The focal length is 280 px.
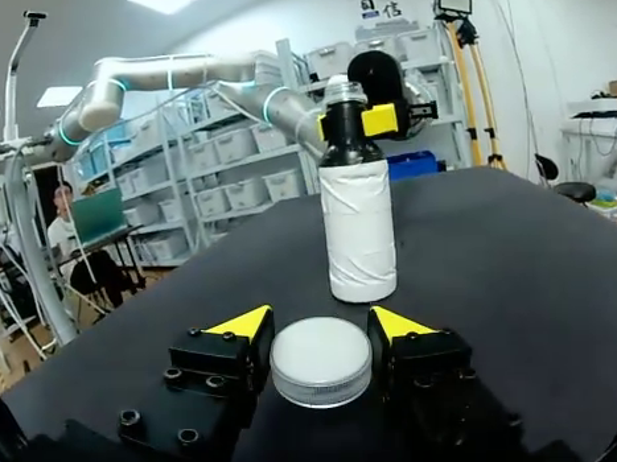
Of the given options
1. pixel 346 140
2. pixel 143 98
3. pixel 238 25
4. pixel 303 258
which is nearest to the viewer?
pixel 346 140

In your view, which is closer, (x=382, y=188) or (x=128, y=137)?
(x=382, y=188)

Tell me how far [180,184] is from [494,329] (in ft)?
8.882

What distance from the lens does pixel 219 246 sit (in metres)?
0.548

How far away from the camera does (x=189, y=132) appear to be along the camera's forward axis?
7.244 ft

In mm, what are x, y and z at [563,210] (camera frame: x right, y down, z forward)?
(365, -22, 274)

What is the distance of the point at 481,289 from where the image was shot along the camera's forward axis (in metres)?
0.207

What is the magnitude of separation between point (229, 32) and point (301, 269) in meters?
2.883

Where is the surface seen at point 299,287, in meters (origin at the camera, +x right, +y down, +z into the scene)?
(-0.011, 0.064, 0.315)

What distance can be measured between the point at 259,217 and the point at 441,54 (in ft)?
5.492

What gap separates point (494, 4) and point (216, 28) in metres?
2.732

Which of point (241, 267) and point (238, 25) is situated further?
point (238, 25)

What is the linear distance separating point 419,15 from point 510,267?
2.466 m

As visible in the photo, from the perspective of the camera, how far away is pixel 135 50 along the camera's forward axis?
225.1 centimetres

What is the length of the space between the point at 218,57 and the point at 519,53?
2.439 meters

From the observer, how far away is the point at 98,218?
120.3 centimetres

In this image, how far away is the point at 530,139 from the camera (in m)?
1.721

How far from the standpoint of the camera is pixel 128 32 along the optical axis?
186.6 centimetres

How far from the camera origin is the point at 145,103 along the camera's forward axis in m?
2.792

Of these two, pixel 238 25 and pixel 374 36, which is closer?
pixel 374 36

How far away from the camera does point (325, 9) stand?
1901 mm

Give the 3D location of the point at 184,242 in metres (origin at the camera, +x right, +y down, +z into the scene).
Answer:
(-1.332, 0.133, 2.781)

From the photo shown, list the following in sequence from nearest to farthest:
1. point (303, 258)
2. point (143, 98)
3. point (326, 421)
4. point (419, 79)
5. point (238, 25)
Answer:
point (326, 421) < point (303, 258) < point (419, 79) < point (238, 25) < point (143, 98)
